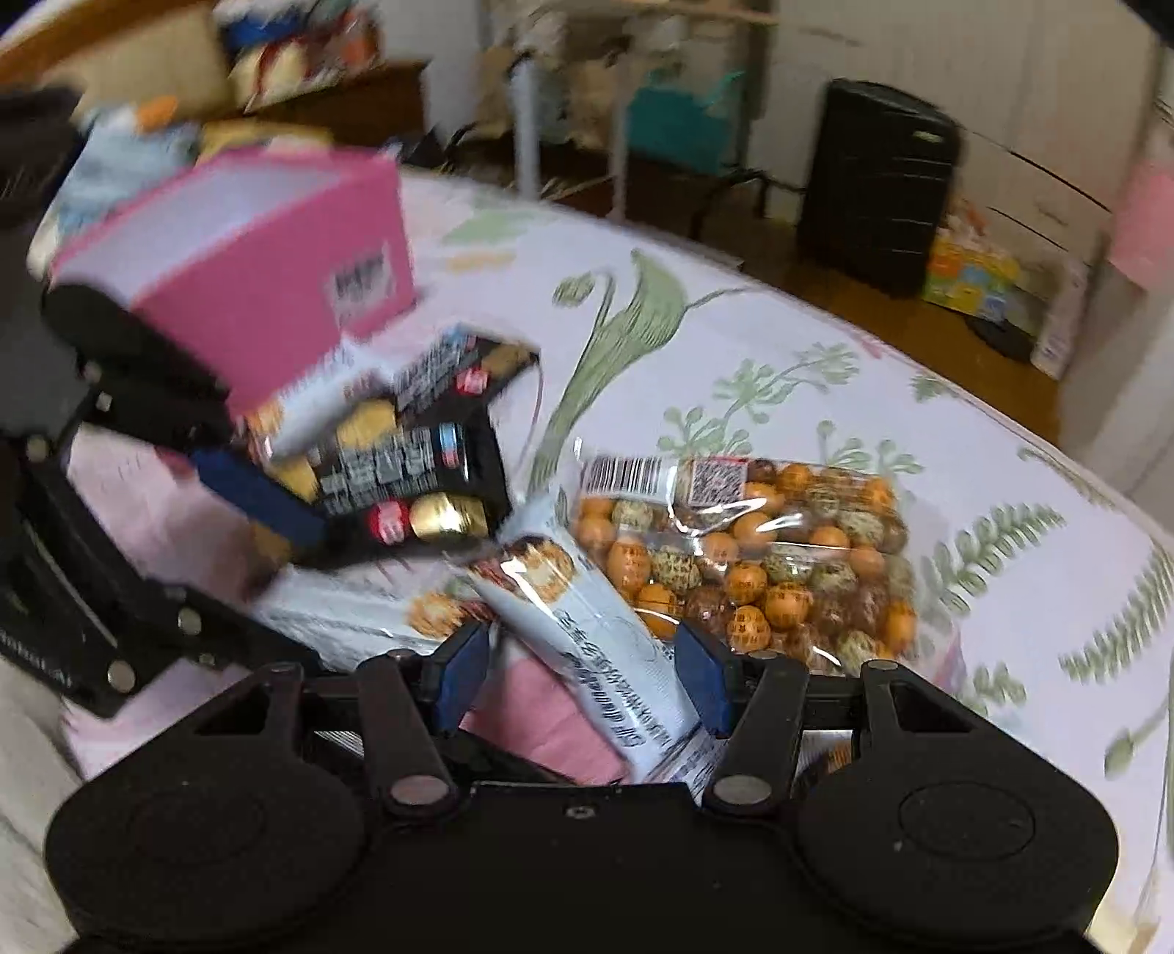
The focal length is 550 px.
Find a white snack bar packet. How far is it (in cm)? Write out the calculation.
Location: (544, 588)
Opposite edges: (551, 669), (629, 606)
Size in the image = √((629 − 551)² + (669 − 606)²) = 100 px
Real size ≈ 3.1 cm
Depth = focal length × real size / size in the image = 550 × 3.1 / 100 = 17.1 cm
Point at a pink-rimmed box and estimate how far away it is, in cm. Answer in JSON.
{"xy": [258, 256], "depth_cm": 22.9}
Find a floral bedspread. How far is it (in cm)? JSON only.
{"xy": [666, 352], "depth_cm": 30.4}
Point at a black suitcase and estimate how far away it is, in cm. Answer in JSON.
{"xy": [886, 150], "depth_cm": 93.7}
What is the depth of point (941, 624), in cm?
19.3
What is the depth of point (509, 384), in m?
0.283
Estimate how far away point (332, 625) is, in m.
0.168
